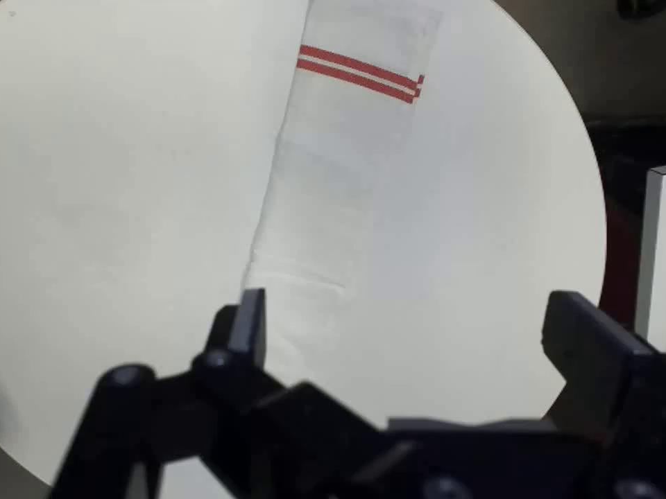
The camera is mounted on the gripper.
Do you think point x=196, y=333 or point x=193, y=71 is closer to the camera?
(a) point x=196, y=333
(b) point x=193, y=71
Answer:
(b) point x=193, y=71
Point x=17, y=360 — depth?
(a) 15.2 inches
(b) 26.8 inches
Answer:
(b) 26.8 inches
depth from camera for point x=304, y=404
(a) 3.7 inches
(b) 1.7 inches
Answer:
(a) 3.7 inches
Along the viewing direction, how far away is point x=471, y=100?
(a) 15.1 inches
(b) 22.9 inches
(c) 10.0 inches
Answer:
(b) 22.9 inches
